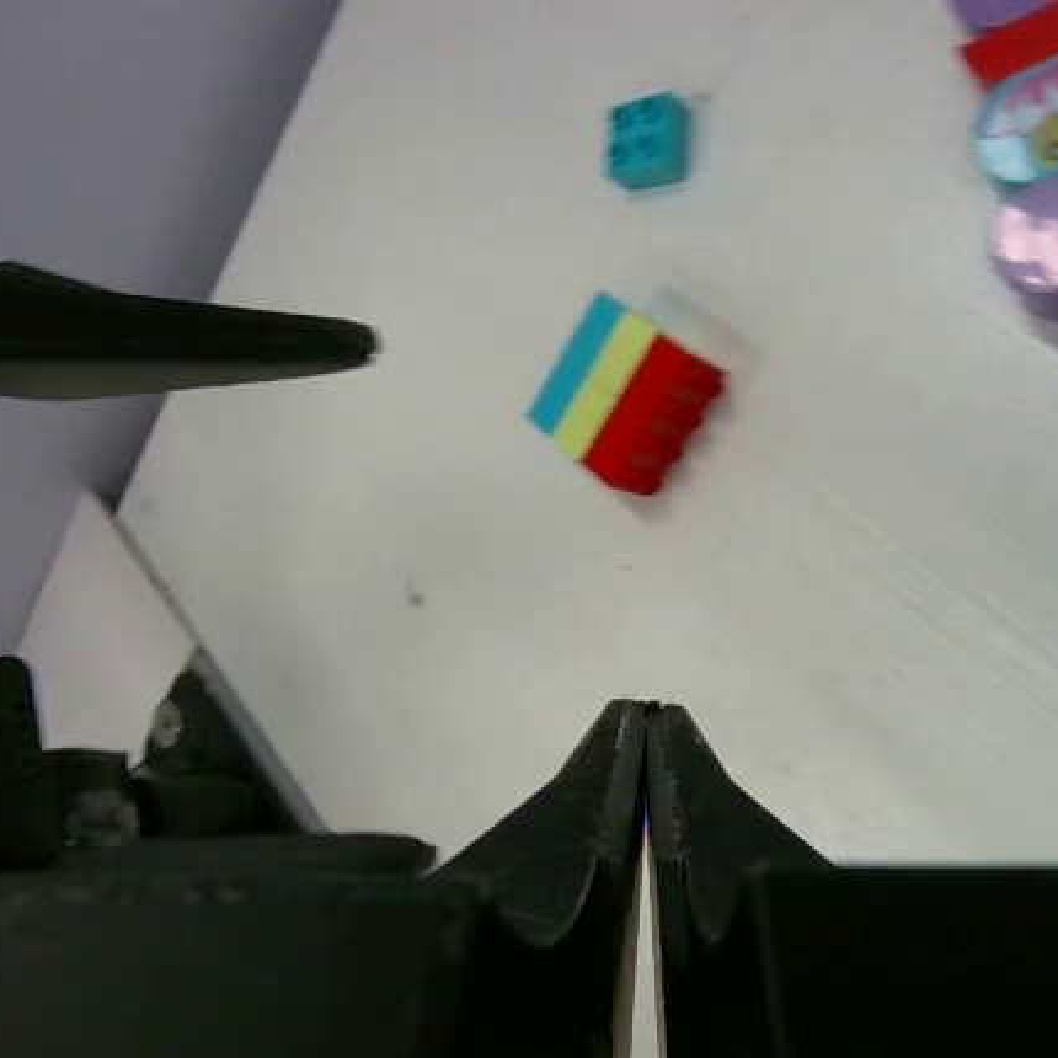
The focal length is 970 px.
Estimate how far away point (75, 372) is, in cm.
14.0
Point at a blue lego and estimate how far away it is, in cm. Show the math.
Position in the image: (648, 129)
Opposite edges: (648, 97), (648, 188)
Size in the image = 188 − 97 = 91 px
Physical size ≈ 3.7 cm
Depth = focal length × physical size ÷ size in the image = 970 × 3.7 ÷ 91 = 39.4 cm
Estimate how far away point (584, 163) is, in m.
0.455
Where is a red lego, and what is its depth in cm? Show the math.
Position in the image: (670, 392)
Opposite edges: (615, 486), (693, 357)
Size in the image = √((693 − 615)² + (486 − 357)²) = 151 px
Physical size ≈ 6.0 cm
Depth = focal length × physical size ÷ size in the image = 970 × 6.0 ÷ 151 = 38.5 cm
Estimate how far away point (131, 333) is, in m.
0.135
